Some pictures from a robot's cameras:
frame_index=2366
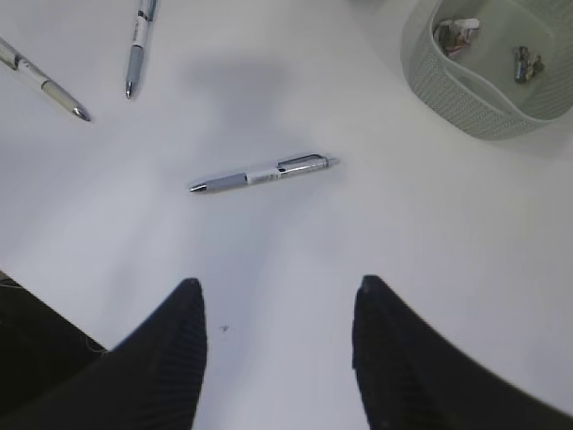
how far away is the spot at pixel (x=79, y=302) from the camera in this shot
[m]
around 0.41m
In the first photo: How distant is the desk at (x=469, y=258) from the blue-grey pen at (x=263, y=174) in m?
around 0.22m
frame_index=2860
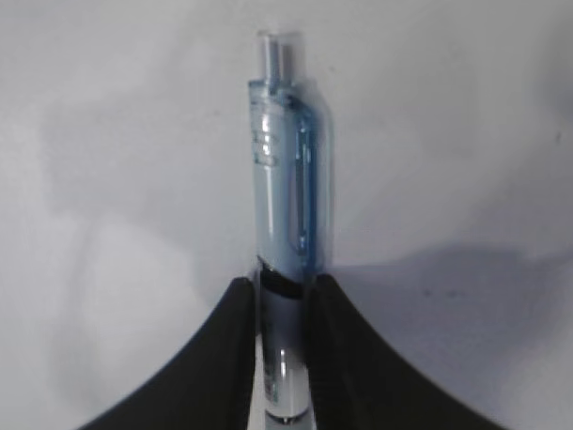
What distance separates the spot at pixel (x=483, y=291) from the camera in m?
around 0.12m
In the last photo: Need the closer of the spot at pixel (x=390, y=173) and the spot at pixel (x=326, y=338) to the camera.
the spot at pixel (x=326, y=338)
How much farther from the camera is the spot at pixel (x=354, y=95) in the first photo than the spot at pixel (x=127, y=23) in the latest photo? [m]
0.37m
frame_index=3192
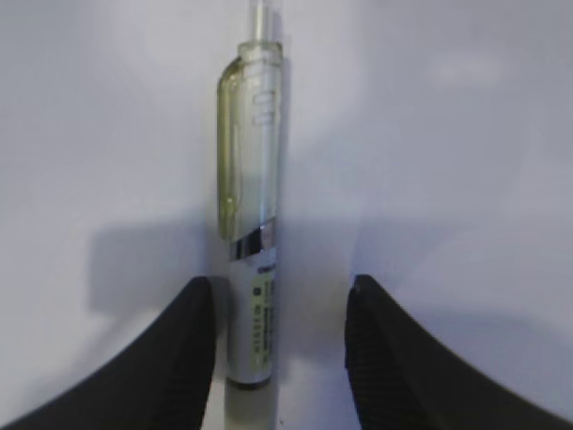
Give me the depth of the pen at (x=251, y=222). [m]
around 0.11m
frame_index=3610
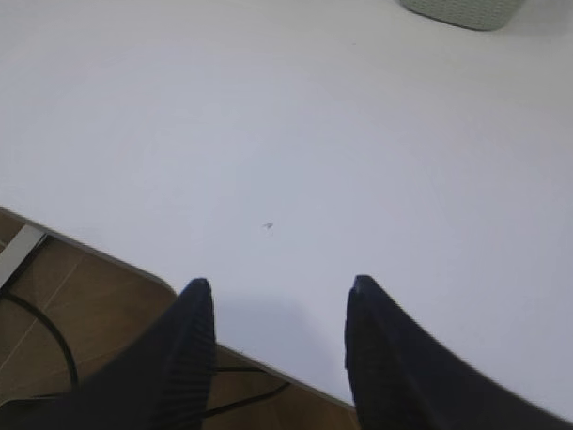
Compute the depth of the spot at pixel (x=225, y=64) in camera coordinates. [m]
around 0.46m
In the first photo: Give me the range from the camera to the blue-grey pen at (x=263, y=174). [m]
around 0.44m
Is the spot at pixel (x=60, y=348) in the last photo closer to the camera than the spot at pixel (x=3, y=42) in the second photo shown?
nope
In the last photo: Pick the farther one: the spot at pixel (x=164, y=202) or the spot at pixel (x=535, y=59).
the spot at pixel (x=535, y=59)
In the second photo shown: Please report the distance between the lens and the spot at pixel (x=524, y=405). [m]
around 0.12m
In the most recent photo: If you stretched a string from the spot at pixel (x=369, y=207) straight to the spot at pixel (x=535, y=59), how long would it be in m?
around 0.25m
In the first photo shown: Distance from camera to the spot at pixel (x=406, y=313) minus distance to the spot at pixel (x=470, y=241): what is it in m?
around -0.37m
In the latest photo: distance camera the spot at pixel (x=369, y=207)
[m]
around 0.37m
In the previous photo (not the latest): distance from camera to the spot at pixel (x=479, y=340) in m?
around 0.13m
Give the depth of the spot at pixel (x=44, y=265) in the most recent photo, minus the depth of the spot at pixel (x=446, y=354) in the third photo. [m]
1.08m
